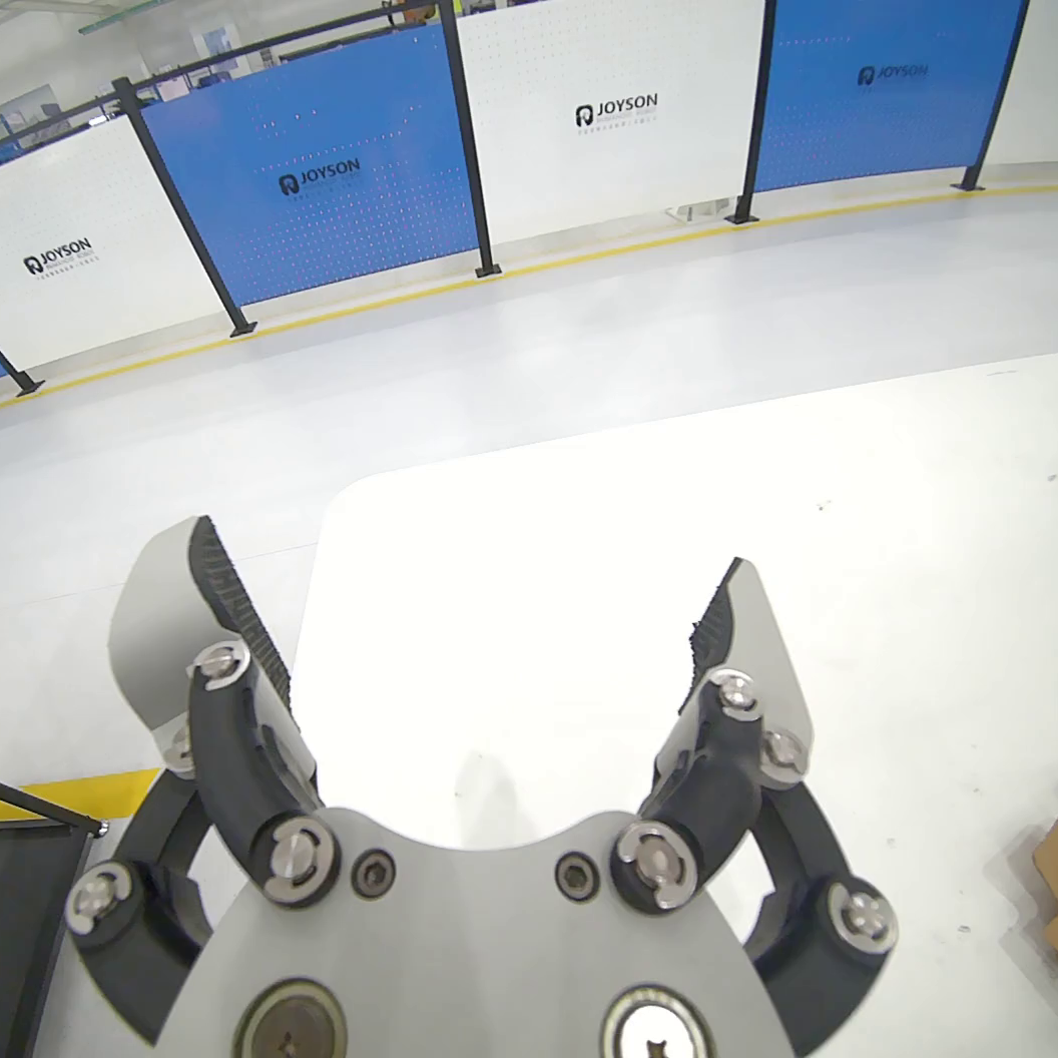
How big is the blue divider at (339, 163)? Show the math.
Actual size ~ 135.5 cm
Edge pixels: (184, 201), (459, 134)
Apparent size = sqrt((459 - 184)**2 + (201 - 134)**2) = 283 px
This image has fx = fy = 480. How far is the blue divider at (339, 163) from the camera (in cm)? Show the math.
Distance = focal length * actual size / apparent size = 480 * 135.5 / 283 = 229.8 cm
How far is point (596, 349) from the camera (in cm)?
190.2
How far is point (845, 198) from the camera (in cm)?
254.9
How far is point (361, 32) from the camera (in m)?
1.906
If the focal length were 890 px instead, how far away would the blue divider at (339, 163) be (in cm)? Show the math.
Distance = focal length * actual size / apparent size = 890 * 135.5 / 283 = 426.1 cm
